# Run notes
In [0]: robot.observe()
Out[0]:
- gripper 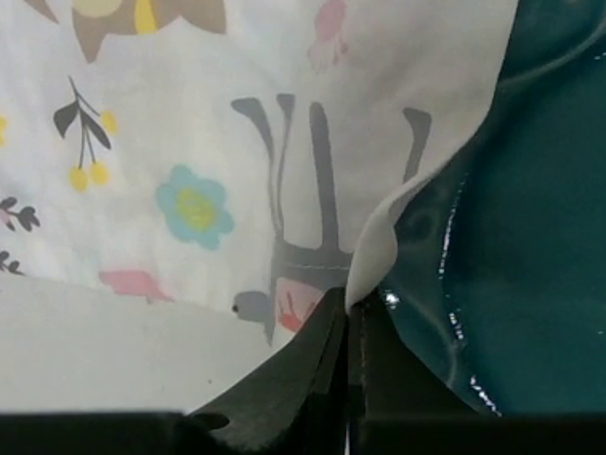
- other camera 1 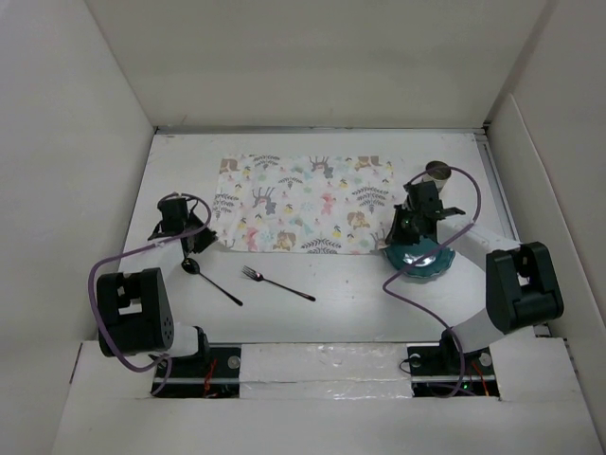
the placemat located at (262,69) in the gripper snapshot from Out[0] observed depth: 16.5 cm.
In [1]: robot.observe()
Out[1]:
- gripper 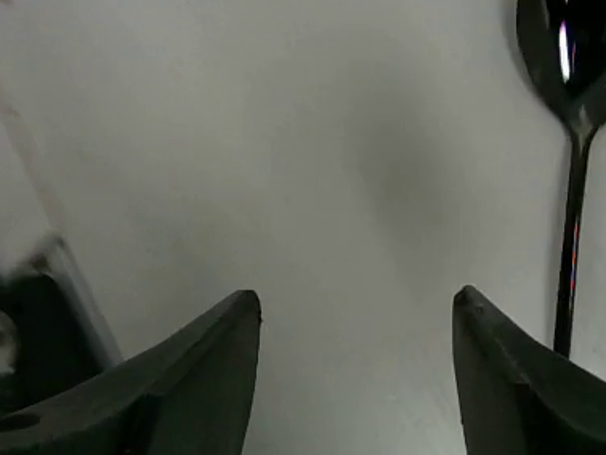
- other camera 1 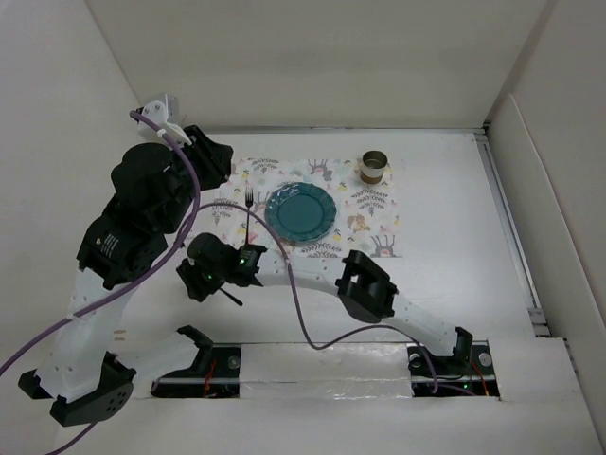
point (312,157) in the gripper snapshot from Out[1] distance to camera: 21.6 cm.
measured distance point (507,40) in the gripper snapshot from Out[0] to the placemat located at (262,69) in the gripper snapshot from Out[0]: 6.4 cm.
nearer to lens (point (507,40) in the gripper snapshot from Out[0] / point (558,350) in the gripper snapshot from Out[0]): Point (507,40) in the gripper snapshot from Out[0].
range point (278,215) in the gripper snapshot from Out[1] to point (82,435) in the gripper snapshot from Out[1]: 15.8 cm.
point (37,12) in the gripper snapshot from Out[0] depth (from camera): 18.7 cm.
